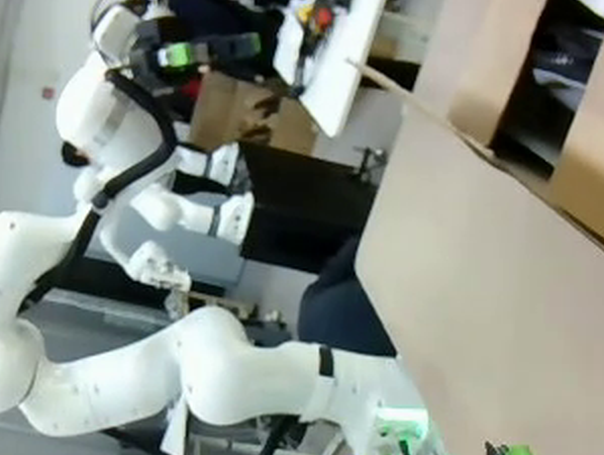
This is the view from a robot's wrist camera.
How far off is the surface at <144, 367> from the surface at <243, 219>?
Answer: 191.2 centimeters
I'd like the distance from the camera to the surface at <144, 367>.
Answer: 104.3 centimeters
Less than 880 centimeters from the camera: is that where the surface at <19, 75> is?
Answer: yes
The surface at <431, 437> vs the surface at <243, 219>: is the first one farther from the camera?
Answer: no
In three-dimensional space, how far apart are the surface at <431, 437> and the surface at <352, 87>?
Answer: 93.4 centimeters
Between the surface at <394, 417> and the surface at <352, 87>, how much farther out is the latter?
Answer: 66.8 centimeters
I need to know: is the surface at <564, 288> over 100 centimeters from the camera?
Answer: no
I need the actual distance from the surface at <564, 288> to the surface at <394, 417>, not the on-screen one.
Answer: 48.9 centimeters
